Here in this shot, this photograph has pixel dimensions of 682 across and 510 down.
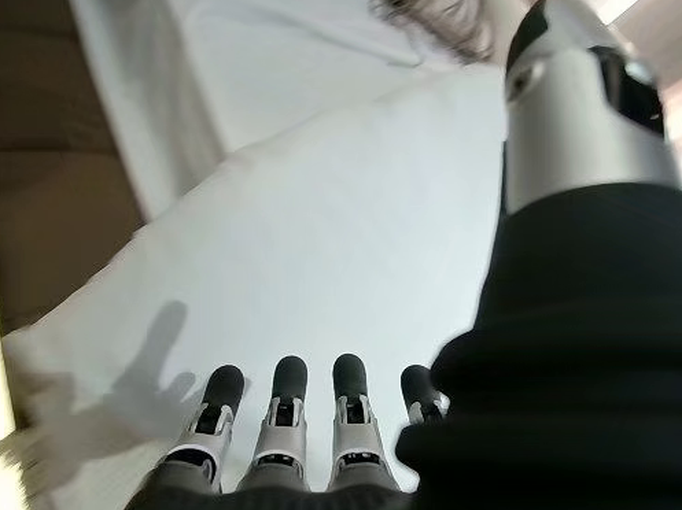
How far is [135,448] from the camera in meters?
0.301

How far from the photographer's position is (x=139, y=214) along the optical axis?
0.476 meters

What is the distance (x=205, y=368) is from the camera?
0.287 m

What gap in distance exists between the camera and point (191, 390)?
287mm

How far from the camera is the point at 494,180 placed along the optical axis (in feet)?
1.486

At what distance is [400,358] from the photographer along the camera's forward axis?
315mm

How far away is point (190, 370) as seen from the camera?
0.947ft

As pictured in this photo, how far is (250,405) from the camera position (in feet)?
0.914
